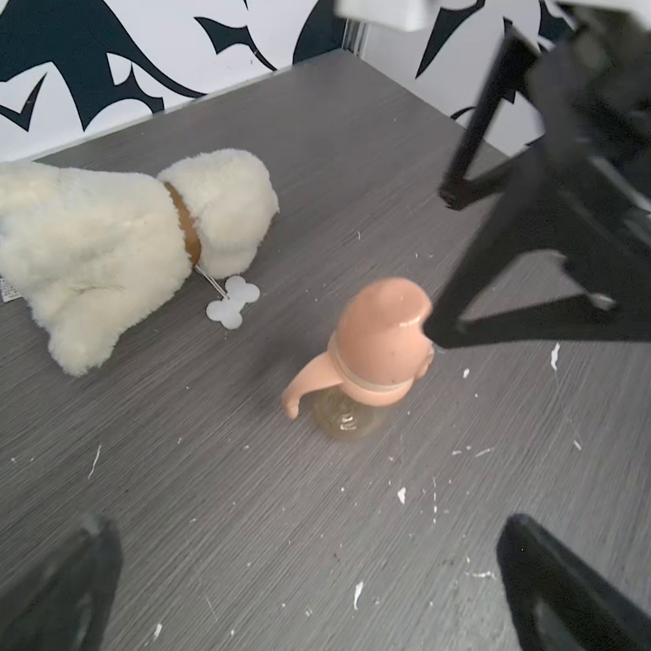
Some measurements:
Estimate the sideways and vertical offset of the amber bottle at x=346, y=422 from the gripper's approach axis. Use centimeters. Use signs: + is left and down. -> -3.8, 14.4
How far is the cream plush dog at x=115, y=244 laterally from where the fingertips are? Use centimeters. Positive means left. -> 13.8
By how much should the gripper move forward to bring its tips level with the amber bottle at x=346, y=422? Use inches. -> 8.0
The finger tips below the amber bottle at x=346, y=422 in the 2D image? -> yes
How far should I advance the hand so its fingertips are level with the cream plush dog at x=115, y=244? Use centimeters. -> 22.3
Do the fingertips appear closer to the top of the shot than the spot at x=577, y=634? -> yes
